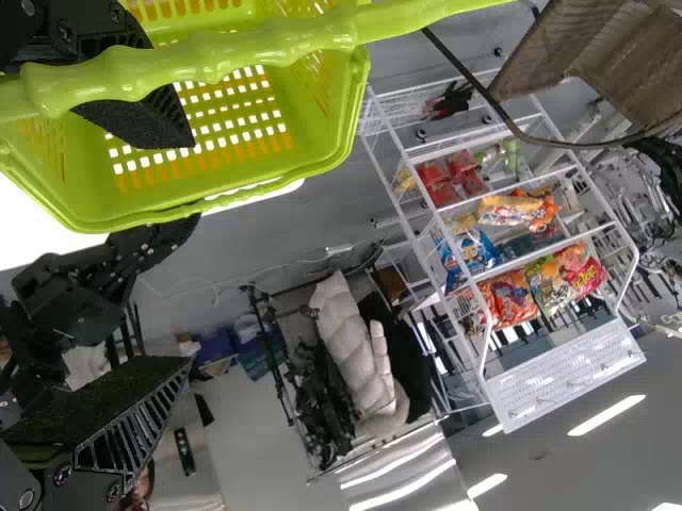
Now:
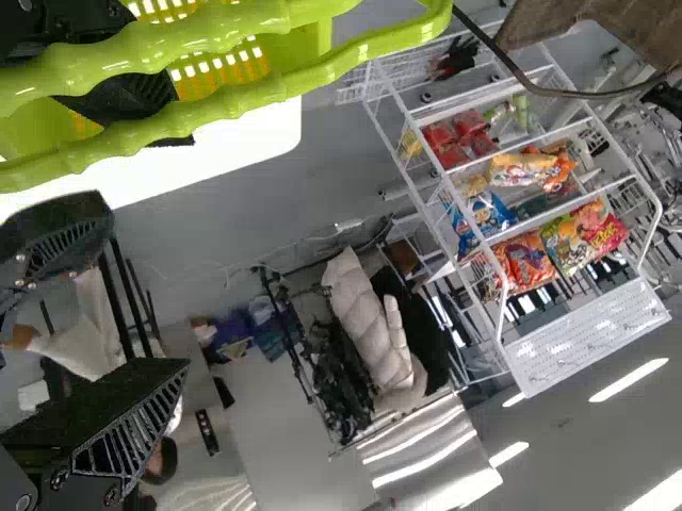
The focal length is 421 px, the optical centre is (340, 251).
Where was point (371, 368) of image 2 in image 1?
[354, 393]
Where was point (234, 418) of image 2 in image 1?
[213, 437]
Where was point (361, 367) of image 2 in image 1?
[344, 392]
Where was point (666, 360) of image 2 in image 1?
[643, 397]
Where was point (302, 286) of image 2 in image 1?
[289, 307]
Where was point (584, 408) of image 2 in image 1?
[562, 441]
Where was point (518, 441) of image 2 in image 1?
[496, 473]
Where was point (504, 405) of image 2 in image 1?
[483, 434]
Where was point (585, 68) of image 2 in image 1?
[572, 116]
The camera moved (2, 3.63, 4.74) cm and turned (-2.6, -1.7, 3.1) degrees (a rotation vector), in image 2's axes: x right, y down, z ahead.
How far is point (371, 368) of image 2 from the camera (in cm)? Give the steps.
In image 1: (354, 393)
Lens distortion: small
Without the rotation = (354, 393) rotated by (2.6, 1.7, -3.1) degrees = (373, 371)
Shift in y = 371 − 368 = 3 px, too small to triangulate
Depth by eye ≈ 339.3 cm
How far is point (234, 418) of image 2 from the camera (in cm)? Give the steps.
In image 1: (213, 437)
Lens distortion: small
Without the rotation = (213, 437) rotated by (2.6, 1.7, -3.1) degrees = (238, 419)
Shift in x = 238 − 234 = 4 px, too small to triangulate
Depth by eye ≈ 453.4 cm
